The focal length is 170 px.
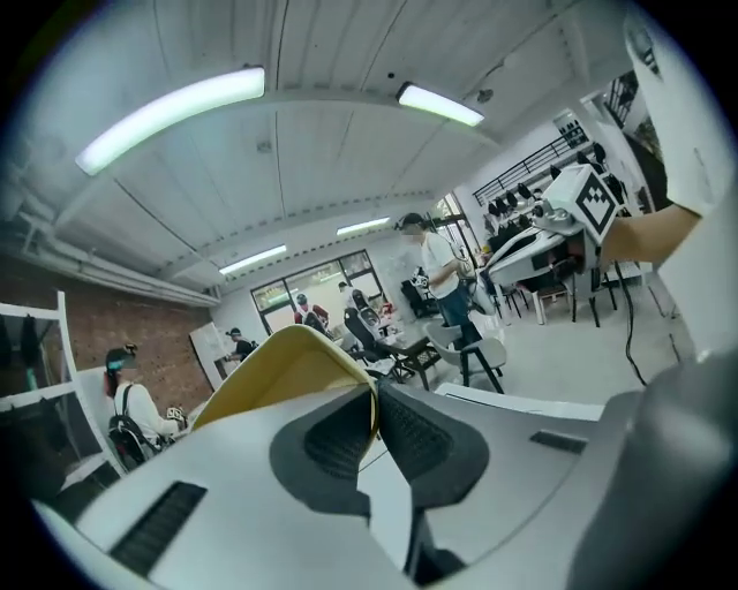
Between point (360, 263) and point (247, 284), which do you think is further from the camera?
point (360, 263)

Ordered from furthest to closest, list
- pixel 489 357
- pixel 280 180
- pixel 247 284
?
pixel 247 284, pixel 280 180, pixel 489 357

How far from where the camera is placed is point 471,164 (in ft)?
9.199

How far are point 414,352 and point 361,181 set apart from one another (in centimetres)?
262.9

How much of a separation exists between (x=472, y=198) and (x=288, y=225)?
870.5cm

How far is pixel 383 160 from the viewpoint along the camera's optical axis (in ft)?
7.137

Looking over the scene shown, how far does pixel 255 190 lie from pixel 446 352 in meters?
2.655

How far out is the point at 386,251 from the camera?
5.330 meters

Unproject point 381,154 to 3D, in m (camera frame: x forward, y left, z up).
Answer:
(2.042, -0.131, 1.996)

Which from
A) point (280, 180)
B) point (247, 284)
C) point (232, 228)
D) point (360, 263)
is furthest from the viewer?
point (360, 263)

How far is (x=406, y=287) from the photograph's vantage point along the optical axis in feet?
16.488

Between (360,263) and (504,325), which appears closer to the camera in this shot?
(504,325)

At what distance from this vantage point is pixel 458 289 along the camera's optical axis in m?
1.513

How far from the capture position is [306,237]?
11.975 feet

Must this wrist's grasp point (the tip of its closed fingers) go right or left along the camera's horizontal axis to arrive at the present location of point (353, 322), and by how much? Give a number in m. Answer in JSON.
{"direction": "left", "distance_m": 0.264}

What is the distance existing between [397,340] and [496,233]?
266.3cm

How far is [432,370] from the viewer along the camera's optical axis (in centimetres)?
216.9

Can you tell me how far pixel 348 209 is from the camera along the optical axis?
9.921 feet

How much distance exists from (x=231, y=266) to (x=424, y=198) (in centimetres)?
423.9

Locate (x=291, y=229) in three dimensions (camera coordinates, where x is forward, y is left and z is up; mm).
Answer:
(2743, 1387, 1166)

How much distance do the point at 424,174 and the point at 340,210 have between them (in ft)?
5.861

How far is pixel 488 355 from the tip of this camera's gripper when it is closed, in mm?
1460

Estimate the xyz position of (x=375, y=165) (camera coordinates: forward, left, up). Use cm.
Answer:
(222.4, -5.3, 196.0)

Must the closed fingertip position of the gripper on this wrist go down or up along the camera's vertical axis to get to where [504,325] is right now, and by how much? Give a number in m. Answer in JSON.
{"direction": "down", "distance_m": 0.369}

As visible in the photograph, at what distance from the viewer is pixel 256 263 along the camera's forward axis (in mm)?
3649

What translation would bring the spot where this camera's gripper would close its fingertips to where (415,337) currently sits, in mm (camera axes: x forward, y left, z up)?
(1565, -426, -340)

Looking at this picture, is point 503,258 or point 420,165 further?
point 420,165
